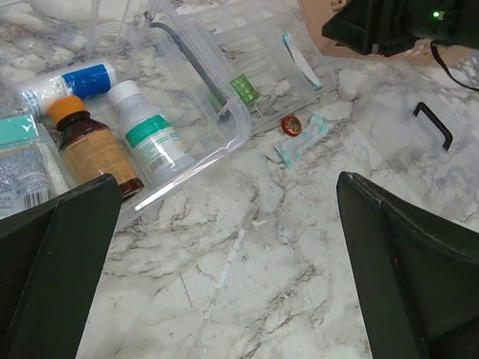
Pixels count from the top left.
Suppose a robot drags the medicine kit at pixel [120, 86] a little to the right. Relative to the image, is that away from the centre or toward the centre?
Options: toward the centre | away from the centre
toward the centre
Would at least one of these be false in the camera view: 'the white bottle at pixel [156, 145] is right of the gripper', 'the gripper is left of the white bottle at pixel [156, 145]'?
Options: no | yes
yes
